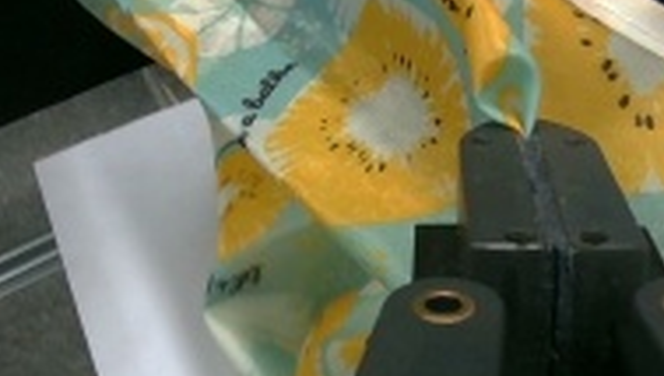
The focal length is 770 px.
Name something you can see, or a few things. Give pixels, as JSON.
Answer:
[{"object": "bag", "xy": [398, 96]}]

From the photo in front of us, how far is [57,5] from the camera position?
4.114 feet

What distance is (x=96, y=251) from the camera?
0.318 meters

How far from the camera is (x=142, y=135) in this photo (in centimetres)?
36.1

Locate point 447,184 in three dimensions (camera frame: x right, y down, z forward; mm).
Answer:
(21, -1, 135)

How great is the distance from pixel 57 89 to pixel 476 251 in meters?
1.363

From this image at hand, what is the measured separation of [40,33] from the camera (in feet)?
4.187

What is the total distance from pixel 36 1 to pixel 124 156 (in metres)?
0.994

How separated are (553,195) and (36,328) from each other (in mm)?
1234

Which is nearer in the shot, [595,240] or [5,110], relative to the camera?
[595,240]

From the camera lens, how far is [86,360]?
45.57 inches

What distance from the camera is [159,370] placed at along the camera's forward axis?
0.273 meters

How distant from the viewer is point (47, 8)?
49.35 inches

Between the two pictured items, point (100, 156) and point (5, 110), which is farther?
point (5, 110)

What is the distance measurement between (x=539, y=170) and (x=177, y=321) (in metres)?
0.210

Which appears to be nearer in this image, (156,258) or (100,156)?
(156,258)

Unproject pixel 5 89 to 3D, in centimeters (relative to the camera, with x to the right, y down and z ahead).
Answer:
(-51.7, -16.2, 131.6)

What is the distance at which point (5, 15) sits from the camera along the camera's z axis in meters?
1.237
